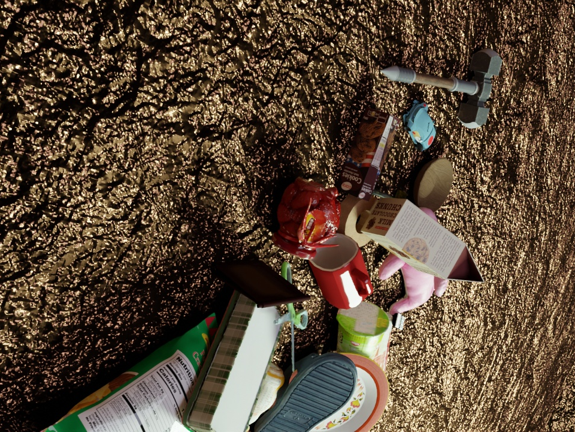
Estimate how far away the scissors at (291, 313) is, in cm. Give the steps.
Edges: (284, 261), (293, 371)
Real size parallel to the image plane ~ 17.3 cm
Size in pixels = sqrt((293 - 284)**2 + (371 - 261)**2) = 110 px
Focal length ~ 550 px
Distance from the camera = focal length * real size / size in pixels = 550 * 17.3 / 110 = 86.5 cm
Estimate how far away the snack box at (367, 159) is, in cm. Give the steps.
Edges: (385, 112), (352, 195)
Real size parallel to the image plane ~ 14.5 cm
Size in pixels = sqrt((385 - 352)**2 + (195 - 112)**2) = 89 px
Distance from the camera = focal length * real size / size in pixels = 550 * 14.5 / 89 = 89.6 cm
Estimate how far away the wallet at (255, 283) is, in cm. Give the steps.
Edges: (213, 265), (309, 298)
Real size parallel to the image plane ~ 14.1 cm
Size in pixels = sqrt((309 - 213)**2 + (298 - 265)**2) = 102 px
Distance from the camera = focal length * real size / size in pixels = 550 * 14.1 / 102 = 76.0 cm
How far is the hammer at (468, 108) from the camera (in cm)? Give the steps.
Edges: (380, 71), (499, 71)
Real size parallel to the image plane ~ 21.5 cm
Size in pixels = 499 - 380 = 119 px
Distance from the camera = focal length * real size / size in pixels = 550 * 21.5 / 119 = 99.4 cm
